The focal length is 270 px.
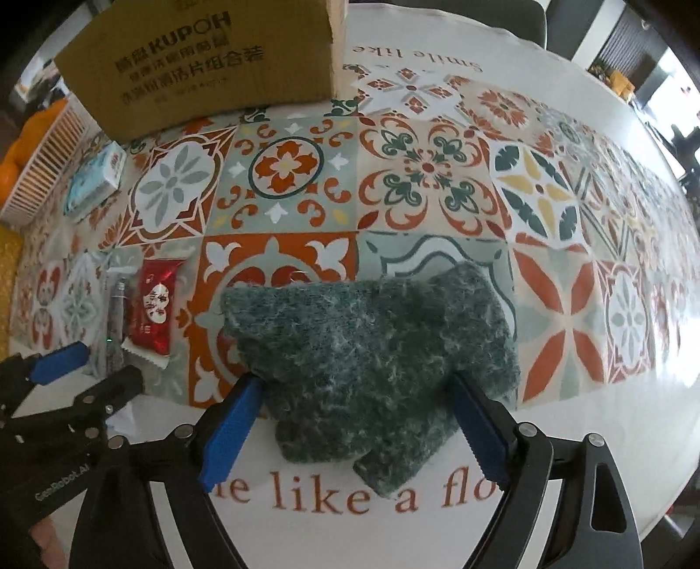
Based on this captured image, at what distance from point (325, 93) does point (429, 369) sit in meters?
0.20

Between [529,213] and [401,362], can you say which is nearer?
[401,362]

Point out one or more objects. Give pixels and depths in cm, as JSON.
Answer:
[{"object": "patterned tablecloth", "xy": [429, 174], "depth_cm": 15.3}, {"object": "whole green fuzzy cloth", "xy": [372, 355], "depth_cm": 10.7}]

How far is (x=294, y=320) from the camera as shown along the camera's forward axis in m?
0.10

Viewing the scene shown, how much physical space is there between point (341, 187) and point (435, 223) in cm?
5.9

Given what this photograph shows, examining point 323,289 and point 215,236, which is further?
point 215,236

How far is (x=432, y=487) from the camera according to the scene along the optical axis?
117 mm

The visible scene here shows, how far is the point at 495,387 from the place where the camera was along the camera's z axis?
4.31 inches

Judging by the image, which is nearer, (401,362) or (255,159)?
(401,362)

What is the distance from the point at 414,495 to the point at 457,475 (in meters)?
0.03

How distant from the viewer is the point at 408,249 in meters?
0.14

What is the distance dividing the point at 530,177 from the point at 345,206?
0.14 metres

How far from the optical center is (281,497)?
0.12 metres

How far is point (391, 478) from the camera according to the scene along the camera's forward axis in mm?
102

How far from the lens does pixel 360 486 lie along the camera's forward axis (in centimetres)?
11.7

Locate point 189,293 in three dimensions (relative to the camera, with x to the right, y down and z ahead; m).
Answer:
(-0.096, -0.004, 0.137)

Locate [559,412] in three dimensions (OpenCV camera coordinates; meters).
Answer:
(0.130, 0.070, 0.123)

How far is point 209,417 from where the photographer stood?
0.252 ft
